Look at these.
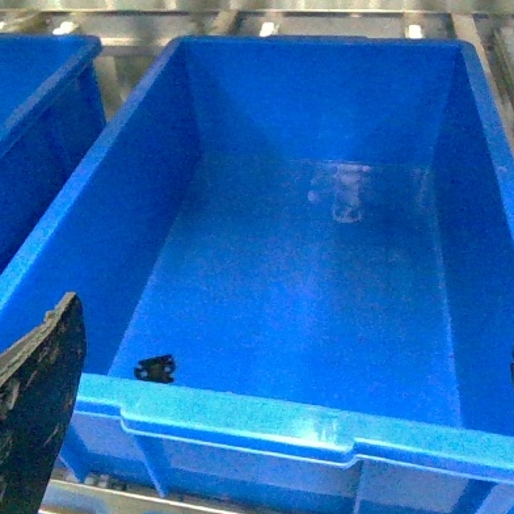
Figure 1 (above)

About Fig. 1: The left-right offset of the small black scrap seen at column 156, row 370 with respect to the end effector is 100 millimeters to the left.
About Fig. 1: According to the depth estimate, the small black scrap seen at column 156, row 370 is 483 millimeters from the camera.
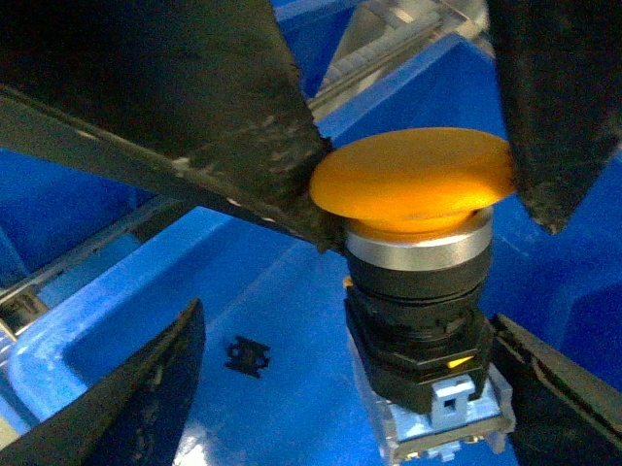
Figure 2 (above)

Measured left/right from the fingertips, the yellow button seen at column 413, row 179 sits 8 millimeters to the right.
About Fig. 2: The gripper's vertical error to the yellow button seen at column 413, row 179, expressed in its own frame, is 47 millimeters up.
